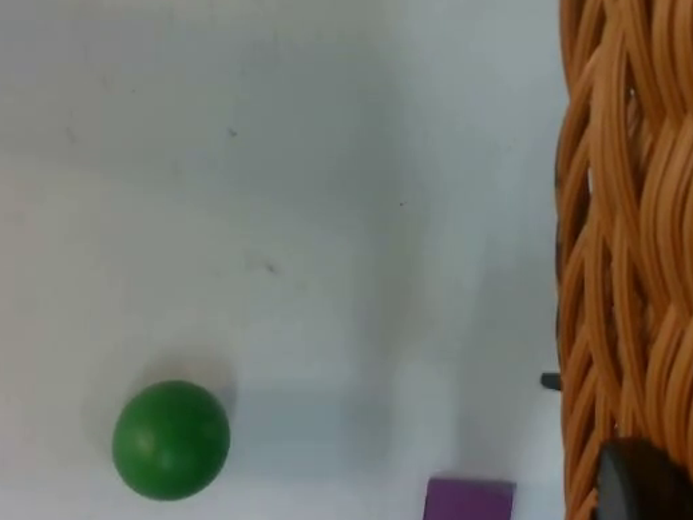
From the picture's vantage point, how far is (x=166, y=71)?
333 mm

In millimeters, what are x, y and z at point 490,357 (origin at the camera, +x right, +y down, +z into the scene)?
(73, 50, 417)

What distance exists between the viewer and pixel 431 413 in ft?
1.308

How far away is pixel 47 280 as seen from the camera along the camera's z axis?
12.18 inches

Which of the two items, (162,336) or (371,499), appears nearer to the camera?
(162,336)

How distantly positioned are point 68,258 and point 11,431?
6.6 centimetres

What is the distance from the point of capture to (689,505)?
9.1 centimetres

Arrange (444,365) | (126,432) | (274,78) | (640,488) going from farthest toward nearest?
(444,365) → (274,78) → (126,432) → (640,488)

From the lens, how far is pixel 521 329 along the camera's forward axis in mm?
427

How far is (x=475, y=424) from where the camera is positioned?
0.412 meters

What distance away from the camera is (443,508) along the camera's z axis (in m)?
0.400

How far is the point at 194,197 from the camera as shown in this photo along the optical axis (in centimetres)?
33.8

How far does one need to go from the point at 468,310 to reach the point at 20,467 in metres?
0.215

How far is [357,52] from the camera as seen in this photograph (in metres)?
0.378

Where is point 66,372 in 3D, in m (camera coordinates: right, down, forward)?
(-0.105, 0.042, 0.312)

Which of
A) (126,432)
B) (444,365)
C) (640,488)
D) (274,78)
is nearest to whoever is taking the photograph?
(640,488)

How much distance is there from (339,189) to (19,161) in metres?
0.134

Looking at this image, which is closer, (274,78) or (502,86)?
(274,78)

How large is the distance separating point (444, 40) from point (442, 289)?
0.399ft

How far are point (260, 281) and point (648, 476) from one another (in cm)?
26.5

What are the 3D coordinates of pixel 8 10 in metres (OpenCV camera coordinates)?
(-0.122, -0.091, 0.304)

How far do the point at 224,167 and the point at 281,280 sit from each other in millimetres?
54
